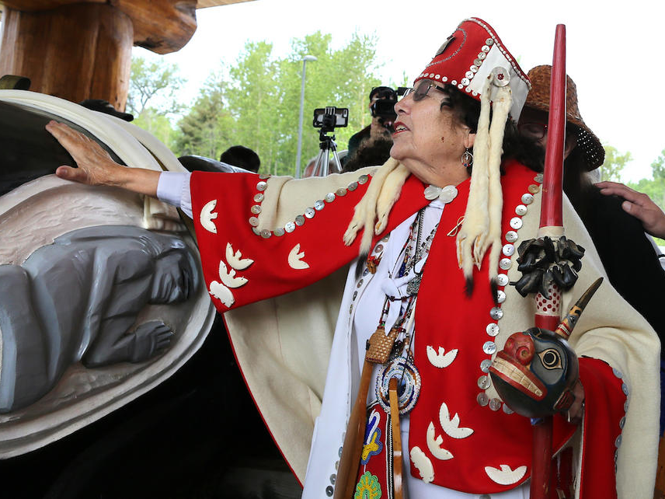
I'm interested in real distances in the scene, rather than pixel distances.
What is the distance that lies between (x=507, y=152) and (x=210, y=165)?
960 millimetres

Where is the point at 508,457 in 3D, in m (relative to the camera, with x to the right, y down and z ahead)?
(0.35, 0.41, 1.24)

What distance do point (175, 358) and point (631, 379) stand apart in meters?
1.00

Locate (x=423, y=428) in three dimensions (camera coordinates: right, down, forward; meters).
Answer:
(0.19, 0.38, 1.34)

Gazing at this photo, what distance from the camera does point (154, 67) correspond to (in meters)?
32.8

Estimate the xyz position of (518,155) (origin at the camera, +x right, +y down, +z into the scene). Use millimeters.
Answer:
(433, -218, 1470)

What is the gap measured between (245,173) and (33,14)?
2237 mm

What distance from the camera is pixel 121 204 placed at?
1.44m

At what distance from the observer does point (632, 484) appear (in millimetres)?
1279

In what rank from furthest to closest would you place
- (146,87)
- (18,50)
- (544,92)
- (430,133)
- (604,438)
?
1. (146,87)
2. (18,50)
3. (544,92)
4. (430,133)
5. (604,438)

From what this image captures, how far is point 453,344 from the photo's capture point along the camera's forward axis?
1.31m

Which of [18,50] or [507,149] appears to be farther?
[18,50]

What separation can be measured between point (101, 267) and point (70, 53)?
7.87ft

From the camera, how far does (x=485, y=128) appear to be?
1368mm

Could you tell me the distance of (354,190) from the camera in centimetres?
163

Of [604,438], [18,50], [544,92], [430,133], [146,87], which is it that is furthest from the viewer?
[146,87]

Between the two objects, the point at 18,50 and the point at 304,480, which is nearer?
the point at 304,480

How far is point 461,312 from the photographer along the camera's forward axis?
52.1 inches

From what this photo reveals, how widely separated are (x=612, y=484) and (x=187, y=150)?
3073 cm

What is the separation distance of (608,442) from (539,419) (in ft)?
0.80

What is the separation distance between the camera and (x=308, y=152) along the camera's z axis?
25553 millimetres

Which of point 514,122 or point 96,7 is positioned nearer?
point 514,122

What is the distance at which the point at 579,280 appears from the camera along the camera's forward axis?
130cm
